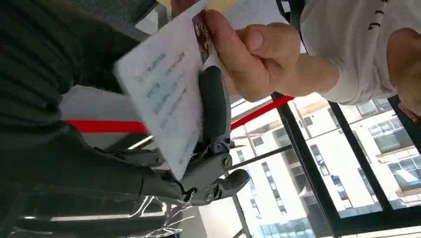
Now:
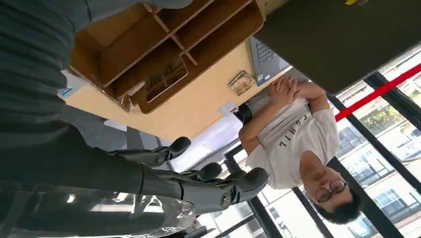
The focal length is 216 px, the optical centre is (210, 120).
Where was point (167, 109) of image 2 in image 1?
out of view
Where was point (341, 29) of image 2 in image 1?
out of view
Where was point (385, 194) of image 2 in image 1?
out of view
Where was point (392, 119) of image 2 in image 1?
out of view
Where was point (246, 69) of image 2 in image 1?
out of view
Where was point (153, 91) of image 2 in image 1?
out of view
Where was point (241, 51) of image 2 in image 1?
out of view
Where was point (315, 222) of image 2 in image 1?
[359, 163]
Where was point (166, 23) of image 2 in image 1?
out of view
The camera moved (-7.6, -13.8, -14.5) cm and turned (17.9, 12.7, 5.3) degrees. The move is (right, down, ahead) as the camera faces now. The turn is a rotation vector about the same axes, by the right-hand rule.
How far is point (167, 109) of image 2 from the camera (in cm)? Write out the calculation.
Match in image 1: out of view, so can't triangulate
Depth by eye ≈ 53.9 cm
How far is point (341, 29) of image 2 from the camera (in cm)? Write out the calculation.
Match in image 1: out of view, so can't triangulate
Depth by eye ≈ 33.5 cm
